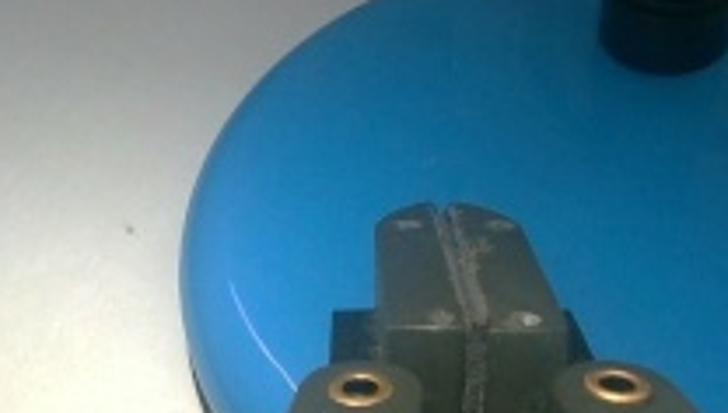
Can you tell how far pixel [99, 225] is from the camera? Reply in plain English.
It's 17 centimeters away.
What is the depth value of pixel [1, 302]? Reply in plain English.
Its depth is about 16 centimeters.
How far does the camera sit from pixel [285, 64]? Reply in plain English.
Its depth is about 15 centimeters.
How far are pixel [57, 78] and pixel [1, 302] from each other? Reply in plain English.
Roughly 7 centimeters in a straight line.
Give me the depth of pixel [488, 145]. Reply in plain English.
Estimated at 13 centimeters.
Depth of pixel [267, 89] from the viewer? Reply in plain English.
Its depth is about 15 centimeters.
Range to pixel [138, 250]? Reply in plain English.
16 centimeters or so.
